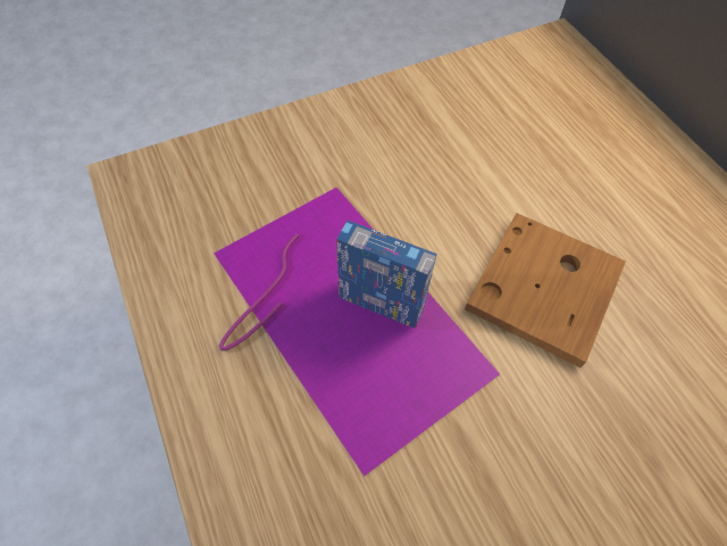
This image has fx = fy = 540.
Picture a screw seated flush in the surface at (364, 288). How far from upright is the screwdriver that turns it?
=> 90 degrees
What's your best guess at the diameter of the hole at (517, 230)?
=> 1.6 cm
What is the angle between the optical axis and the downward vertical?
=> 31 degrees
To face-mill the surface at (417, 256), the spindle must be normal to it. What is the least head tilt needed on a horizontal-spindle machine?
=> 90 degrees
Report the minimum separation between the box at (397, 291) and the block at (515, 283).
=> 6.0 cm
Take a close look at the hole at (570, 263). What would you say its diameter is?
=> 3.0 cm
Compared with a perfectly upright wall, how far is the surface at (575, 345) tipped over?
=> 90 degrees
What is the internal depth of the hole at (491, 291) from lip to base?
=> 1.0 cm
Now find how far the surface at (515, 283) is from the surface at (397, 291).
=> 19.5 cm
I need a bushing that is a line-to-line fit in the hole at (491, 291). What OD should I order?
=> 3.0 cm
